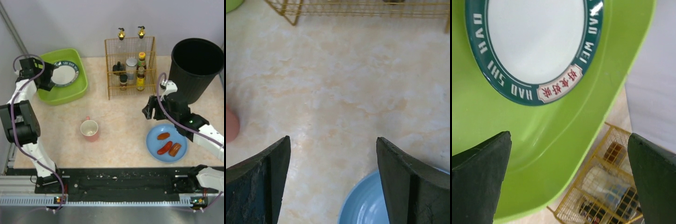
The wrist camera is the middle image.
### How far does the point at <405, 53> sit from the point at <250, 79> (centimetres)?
28.2 centimetres

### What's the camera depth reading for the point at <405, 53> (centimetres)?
29.7 centimetres

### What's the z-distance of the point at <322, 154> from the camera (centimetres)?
31.9 centimetres

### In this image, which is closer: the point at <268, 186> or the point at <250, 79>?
The point at <268, 186>

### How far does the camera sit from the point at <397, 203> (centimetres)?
9.8 centimetres

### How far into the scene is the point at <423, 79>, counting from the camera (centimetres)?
28.4 centimetres

